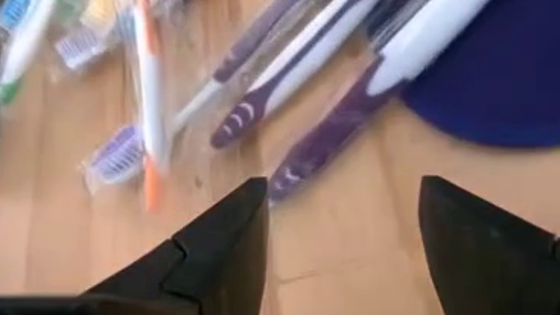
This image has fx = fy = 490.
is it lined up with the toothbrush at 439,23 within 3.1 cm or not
no
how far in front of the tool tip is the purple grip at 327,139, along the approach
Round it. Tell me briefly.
Around 6 cm forward.
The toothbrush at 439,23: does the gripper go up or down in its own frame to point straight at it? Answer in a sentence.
You'd move up.
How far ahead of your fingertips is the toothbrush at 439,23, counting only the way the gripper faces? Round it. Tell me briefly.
About 6 cm.
